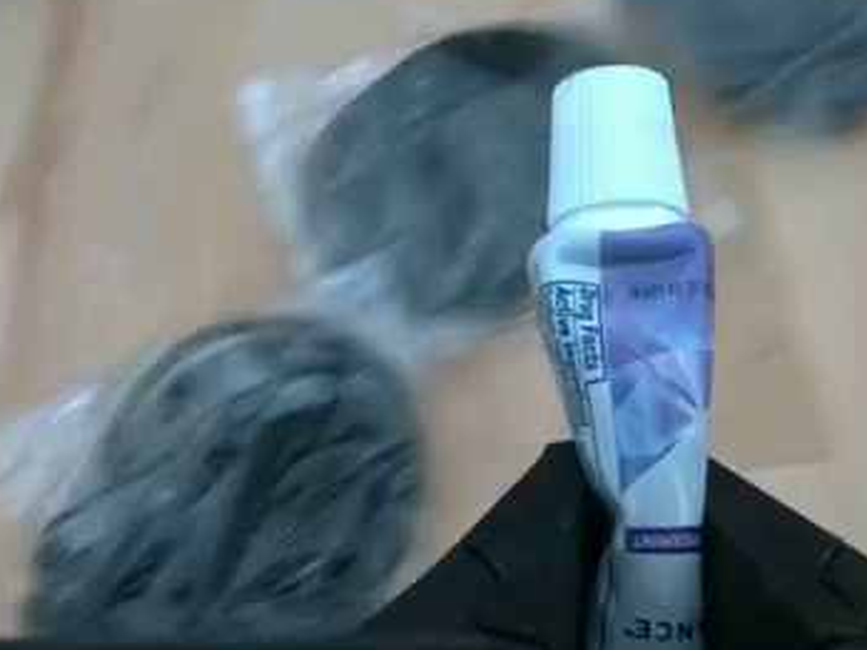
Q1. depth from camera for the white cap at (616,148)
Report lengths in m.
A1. I'd estimate 0.100 m.

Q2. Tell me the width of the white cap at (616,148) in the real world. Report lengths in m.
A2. Roughly 0.016 m.

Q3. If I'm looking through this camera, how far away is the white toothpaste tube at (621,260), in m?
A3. It's roughly 0.089 m from the lens.

